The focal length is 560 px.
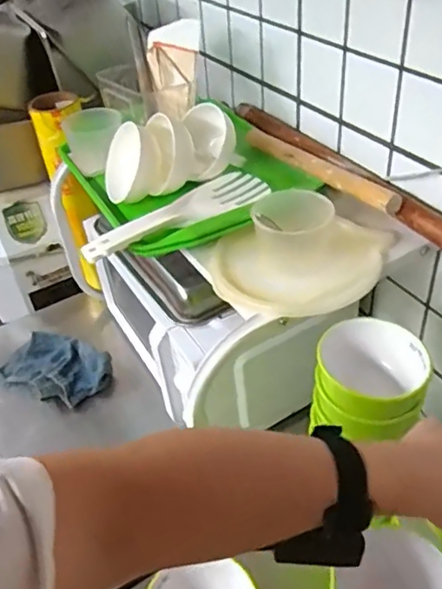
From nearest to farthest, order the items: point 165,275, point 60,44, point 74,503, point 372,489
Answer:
point 74,503 < point 372,489 < point 165,275 < point 60,44

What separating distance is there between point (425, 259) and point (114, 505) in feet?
1.707

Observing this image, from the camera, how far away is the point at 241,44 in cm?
96.4

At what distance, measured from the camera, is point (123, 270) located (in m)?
0.800

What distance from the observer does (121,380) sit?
1.099m

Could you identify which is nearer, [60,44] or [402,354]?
[402,354]

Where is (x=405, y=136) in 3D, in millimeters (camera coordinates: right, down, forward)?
(234, -202, 717)

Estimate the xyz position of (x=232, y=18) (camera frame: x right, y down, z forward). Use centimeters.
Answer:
(1.9, -47.7, 95.1)

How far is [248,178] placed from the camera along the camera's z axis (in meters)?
0.818

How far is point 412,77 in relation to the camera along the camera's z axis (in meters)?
0.669

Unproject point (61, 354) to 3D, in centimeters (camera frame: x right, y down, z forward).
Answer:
(-30.5, 11.3, 107.2)

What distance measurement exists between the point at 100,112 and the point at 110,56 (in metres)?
0.268

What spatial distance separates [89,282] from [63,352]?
0.160 m

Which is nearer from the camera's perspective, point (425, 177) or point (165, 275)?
point (425, 177)

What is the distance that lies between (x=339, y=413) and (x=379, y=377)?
71 mm

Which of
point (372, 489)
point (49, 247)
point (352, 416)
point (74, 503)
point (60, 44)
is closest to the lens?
point (74, 503)

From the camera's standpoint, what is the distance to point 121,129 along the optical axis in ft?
2.609

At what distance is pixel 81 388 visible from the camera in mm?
1018

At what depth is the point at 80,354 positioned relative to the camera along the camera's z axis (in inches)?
41.66

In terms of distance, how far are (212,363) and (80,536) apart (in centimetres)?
30.0

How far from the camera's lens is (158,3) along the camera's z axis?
117.9cm

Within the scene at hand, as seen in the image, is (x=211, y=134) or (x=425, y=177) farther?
(x=211, y=134)

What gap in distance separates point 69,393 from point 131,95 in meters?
0.528
